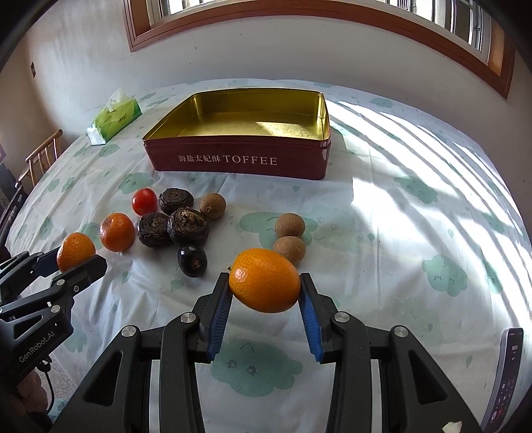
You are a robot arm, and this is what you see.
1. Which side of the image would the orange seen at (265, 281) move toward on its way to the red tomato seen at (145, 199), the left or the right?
left
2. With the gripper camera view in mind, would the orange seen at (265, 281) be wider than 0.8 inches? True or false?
true
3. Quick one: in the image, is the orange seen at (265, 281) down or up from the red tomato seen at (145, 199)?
down
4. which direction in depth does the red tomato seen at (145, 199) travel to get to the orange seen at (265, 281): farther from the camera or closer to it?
closer
